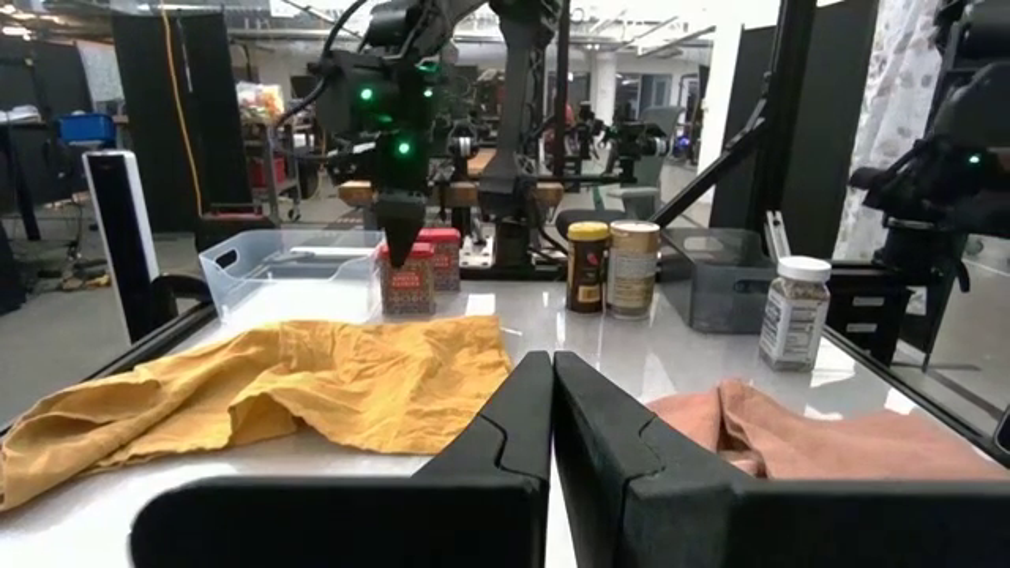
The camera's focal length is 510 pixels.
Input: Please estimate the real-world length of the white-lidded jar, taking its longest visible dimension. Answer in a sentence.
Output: The overall length of the white-lidded jar works out to 11.1cm.
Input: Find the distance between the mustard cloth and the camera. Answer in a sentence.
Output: Judging by eye, the mustard cloth is 45.5cm from the camera.
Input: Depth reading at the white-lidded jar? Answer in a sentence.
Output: The range from the camera to the white-lidded jar is 47.7cm.
